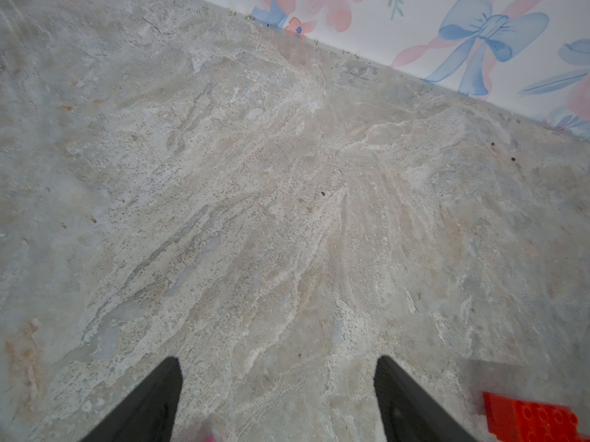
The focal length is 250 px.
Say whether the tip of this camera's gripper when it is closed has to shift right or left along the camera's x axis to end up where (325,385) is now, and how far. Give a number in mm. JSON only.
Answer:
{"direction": "right", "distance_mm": 31}

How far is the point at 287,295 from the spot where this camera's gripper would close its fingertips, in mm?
127

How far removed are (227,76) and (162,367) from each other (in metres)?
0.297

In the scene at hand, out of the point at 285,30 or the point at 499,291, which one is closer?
the point at 499,291

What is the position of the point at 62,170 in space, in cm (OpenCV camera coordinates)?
(-20.1, -4.1, 20.1)

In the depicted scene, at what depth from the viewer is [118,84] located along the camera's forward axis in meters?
0.244

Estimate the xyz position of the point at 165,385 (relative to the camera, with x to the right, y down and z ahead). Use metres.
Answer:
(-0.042, 0.050, 0.076)

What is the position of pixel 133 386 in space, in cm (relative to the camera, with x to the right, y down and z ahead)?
(-11.4, 10.9, 16.5)

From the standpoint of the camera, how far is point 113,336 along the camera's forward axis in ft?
0.562

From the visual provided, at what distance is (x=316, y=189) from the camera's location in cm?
27.3

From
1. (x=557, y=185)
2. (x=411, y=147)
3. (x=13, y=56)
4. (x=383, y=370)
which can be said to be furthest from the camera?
(x=557, y=185)

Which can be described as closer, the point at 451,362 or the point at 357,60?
the point at 451,362

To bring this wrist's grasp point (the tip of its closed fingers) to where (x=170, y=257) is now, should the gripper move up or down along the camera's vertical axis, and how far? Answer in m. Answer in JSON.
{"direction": "up", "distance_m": 0.023}

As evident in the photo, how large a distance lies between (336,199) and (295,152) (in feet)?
0.223

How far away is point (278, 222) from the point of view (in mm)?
245

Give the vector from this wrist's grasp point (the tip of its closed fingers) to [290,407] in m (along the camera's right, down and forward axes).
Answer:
(0.002, 0.084, 0.096)

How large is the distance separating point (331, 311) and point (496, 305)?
20.1cm

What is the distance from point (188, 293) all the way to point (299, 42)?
0.344 m

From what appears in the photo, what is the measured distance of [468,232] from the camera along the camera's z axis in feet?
1.048

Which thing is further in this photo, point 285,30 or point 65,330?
point 285,30

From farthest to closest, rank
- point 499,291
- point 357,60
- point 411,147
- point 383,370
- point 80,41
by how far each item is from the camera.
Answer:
point 357,60 → point 411,147 → point 499,291 → point 80,41 → point 383,370

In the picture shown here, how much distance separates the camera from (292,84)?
31.9 centimetres

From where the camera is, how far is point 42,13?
0.245 metres

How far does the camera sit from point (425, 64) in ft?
1.374

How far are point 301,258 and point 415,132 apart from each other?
0.818ft

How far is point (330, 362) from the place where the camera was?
0.696 ft

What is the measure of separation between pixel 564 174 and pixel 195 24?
59.2cm
